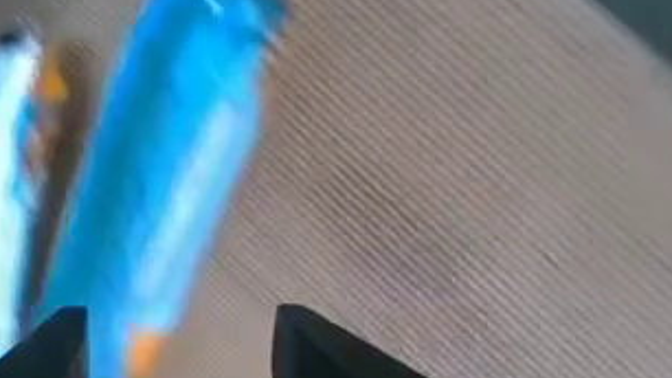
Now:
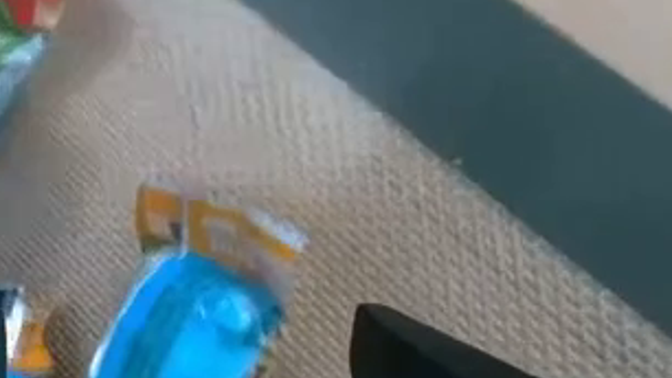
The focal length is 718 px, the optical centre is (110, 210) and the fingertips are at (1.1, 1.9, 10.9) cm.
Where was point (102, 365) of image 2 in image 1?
[115, 82]
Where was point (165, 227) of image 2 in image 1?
out of view
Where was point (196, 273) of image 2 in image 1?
out of view
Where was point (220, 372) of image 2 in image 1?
[228, 69]
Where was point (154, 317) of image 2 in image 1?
[167, 25]
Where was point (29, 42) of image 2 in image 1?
out of view
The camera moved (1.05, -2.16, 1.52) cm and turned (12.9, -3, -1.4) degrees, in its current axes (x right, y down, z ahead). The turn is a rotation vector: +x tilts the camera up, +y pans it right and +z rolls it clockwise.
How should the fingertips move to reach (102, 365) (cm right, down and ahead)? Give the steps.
Same point in image 1: (115, 82)
Lens distortion: small
Corrected for the turn = (115, 82) rotated by (-12.9, 3, 1.4) degrees = (154, 246)
Disparity in y = 246 - 365 = -119 px
Pixels from centre = 246 - 210 = 36 px
Depth = (focal length * move down - pixels from centre * move ahead) / disparity = (718 * (-2.16) - 36 * 1.52) / (-119) = (-1550.88 - 54.72) / (-119) = -1605.6 / (-119) = 13.5 cm
Right of the camera = (x - centre x) * depth / focal length = (102 - 110) * 13.5 / 718 = -0.2 cm
Down from the camera = (y - centre y) * depth / focal length = (365 - 210) * 13.5 / 718 = 2.9 cm
From the fingertips = (right, down, depth) - fingertips = (-0.2, 2.9, 13.5) - (1.1, 1.9, 10.9) = (-1.3, 1.0, 2.6) cm
Between the fingers? no
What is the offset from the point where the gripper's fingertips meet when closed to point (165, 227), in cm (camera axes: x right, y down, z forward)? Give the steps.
Same point in image 1: out of view, so can't triangulate
Estimated depth: about 13.1 cm
Right of the camera = (x - centre x) * depth / focal length = (165 - 110) * 13.1 / 718 = 1.0 cm
Down from the camera = (y - centre y) * depth / focal length = (227 - 210) * 13.1 / 718 = 0.3 cm
From the fingertips = (right, down, depth) - fingertips = (1.0, 0.3, 13.1) - (1.1, 1.9, 10.9) = (-0.1, -1.6, 2.2) cm
Between the fingers? no
